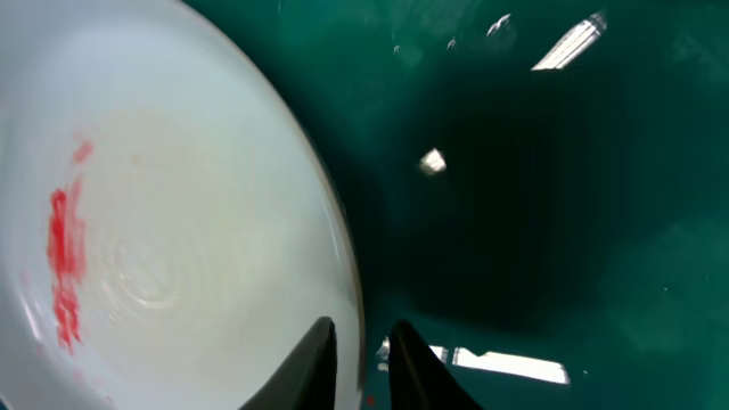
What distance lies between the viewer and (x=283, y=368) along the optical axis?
6.7 centimetres

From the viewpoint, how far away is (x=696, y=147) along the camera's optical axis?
0.259 ft

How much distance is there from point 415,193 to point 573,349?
0.189 ft

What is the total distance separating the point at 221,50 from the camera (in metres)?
0.107

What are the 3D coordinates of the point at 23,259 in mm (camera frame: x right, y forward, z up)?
(-142, 154, -23)

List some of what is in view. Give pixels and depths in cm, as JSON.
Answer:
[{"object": "pale plate", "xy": [171, 228], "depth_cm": 12.0}]

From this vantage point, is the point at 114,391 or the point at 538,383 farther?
the point at 114,391

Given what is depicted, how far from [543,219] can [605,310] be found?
0.027m

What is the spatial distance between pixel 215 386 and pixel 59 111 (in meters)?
0.111

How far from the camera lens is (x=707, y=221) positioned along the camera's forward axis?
8.1 cm

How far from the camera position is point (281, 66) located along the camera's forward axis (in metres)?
0.106

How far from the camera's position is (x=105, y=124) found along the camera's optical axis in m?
0.122

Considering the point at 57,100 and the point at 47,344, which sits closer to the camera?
the point at 57,100

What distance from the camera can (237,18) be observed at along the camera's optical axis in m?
0.108

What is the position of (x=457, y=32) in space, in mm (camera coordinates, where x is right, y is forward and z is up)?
(23, 90, 42)

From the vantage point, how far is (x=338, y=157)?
0.106m

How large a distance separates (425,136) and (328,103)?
0.095 feet
